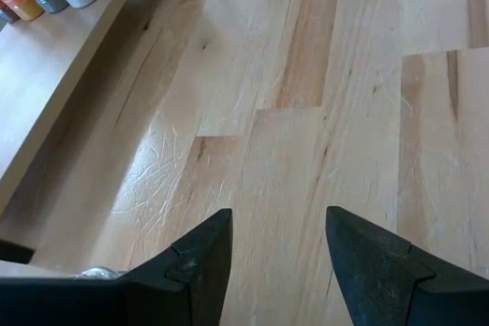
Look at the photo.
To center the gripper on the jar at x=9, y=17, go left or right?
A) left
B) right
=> A
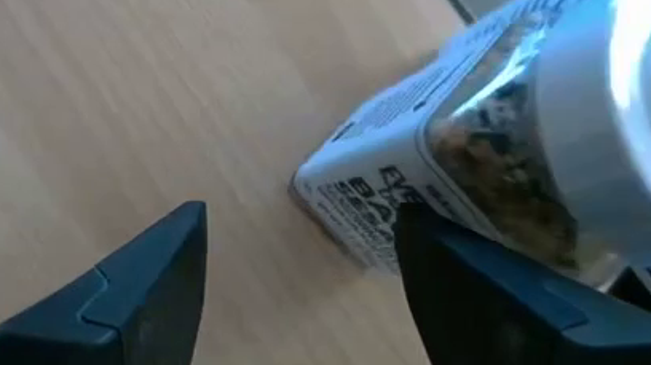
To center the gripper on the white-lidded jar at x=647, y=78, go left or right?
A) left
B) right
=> B
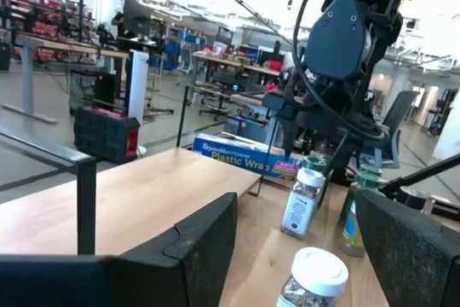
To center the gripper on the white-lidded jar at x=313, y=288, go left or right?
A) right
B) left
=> A
